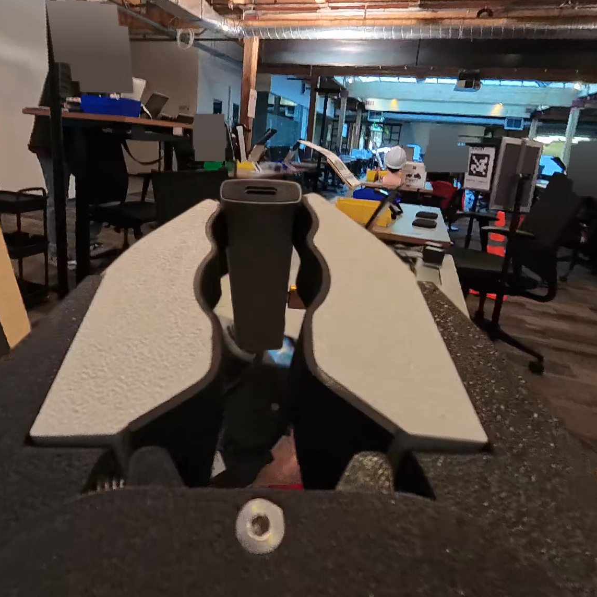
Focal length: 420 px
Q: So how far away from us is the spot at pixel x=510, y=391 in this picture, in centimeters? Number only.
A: 7.7
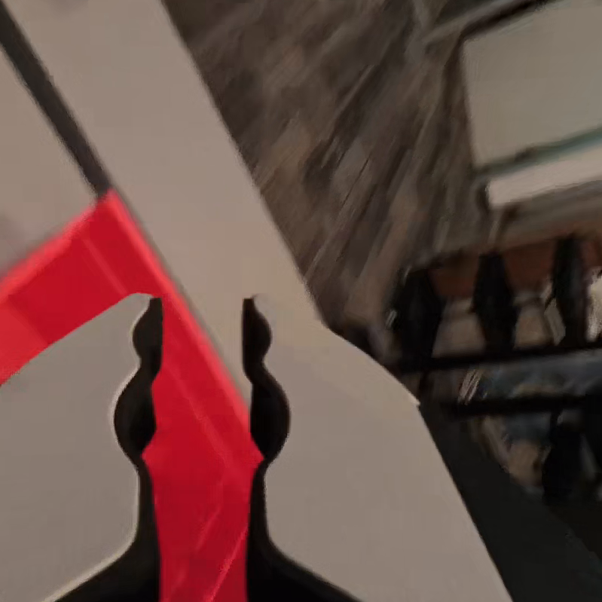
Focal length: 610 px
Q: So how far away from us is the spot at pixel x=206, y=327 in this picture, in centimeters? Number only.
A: 47.7
